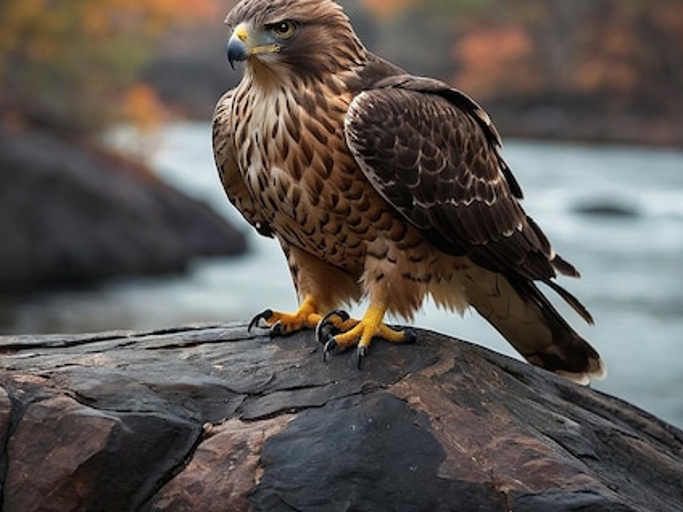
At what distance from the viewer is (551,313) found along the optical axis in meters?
4.80

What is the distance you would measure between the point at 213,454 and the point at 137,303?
31.2 ft

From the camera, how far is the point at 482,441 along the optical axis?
12.7ft

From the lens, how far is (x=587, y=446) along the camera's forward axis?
409 centimetres

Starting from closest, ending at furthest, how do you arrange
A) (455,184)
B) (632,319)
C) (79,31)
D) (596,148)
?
(455,184) < (632,319) < (79,31) < (596,148)

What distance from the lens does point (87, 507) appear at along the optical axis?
149 inches

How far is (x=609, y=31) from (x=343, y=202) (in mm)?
32850

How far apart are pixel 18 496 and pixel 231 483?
0.58m

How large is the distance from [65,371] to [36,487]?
17.3 inches

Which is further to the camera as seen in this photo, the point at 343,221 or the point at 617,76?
the point at 617,76

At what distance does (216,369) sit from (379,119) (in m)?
0.89

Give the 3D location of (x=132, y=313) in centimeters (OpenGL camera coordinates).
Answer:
(-190, -52, -1277)

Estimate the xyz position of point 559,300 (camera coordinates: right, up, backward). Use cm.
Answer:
(210, -42, -1358)

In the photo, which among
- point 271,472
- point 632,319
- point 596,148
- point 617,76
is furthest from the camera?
point 617,76

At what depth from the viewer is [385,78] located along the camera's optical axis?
446cm

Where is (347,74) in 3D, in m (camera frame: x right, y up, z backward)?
(0.02, 0.56, -4.36)

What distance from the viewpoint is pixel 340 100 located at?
4.30m

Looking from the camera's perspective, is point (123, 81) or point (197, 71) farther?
point (197, 71)

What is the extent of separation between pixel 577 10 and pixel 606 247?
66.1 feet

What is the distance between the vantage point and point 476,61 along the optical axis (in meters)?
36.8

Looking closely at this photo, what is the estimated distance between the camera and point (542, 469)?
378 cm

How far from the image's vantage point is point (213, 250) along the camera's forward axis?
1585 centimetres

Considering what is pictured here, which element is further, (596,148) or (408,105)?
(596,148)
